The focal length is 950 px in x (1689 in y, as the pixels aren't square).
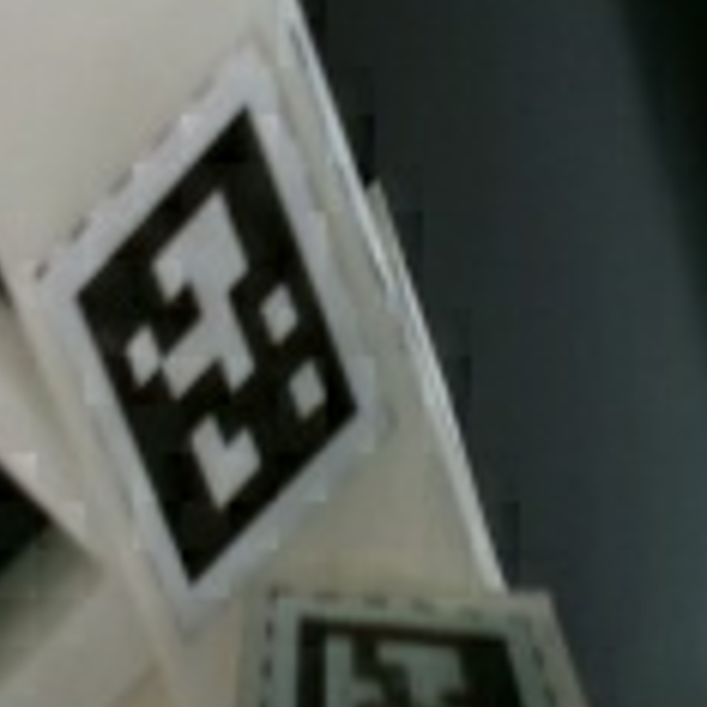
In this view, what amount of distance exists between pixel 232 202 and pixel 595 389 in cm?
12.8

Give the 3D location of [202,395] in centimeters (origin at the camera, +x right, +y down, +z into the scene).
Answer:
(-1.5, 0.2, 9.3)

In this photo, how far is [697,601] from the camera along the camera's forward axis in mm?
210

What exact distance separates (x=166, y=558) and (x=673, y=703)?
15.2 centimetres

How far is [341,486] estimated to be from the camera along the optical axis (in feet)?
0.313

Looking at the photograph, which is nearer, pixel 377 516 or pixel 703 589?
pixel 377 516

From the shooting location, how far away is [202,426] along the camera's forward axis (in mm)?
94

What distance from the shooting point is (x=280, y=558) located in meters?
0.096

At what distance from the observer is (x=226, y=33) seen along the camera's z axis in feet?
0.290

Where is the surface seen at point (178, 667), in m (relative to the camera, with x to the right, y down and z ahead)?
(-0.018, 0.018, 0.097)

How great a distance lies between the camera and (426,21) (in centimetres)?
18.8

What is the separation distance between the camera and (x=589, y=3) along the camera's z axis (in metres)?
0.190

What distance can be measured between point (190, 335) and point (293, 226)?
12 millimetres

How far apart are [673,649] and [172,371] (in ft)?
0.499

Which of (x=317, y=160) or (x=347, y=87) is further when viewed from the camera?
(x=347, y=87)

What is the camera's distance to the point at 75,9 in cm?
8.8

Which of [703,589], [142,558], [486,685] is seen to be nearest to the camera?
[486,685]

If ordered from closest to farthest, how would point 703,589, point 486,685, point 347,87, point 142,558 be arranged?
point 486,685, point 142,558, point 347,87, point 703,589

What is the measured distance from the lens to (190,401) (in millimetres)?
93

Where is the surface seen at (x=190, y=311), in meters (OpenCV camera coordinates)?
(-0.016, -0.002, 0.092)

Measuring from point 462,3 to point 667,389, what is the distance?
0.064m

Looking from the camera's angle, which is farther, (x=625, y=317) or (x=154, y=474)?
(x=625, y=317)

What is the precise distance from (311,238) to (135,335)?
0.059 ft
